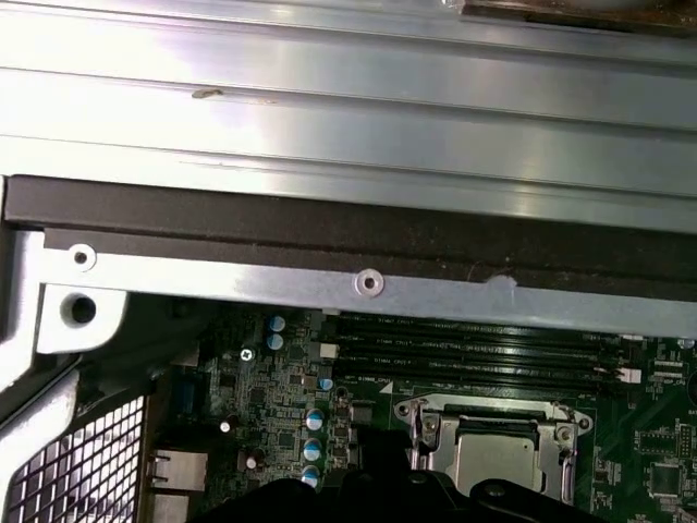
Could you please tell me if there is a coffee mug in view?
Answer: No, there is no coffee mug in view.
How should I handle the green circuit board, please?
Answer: Hold it by the edges and avoid static.
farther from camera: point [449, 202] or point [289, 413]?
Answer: Point [449, 202].
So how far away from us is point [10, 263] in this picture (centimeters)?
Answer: Around 7.5 cm.
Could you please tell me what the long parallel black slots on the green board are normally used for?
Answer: Holding computer memory modules.
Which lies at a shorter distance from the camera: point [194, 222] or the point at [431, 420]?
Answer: Point [194, 222].
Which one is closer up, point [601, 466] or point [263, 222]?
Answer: Point [263, 222].
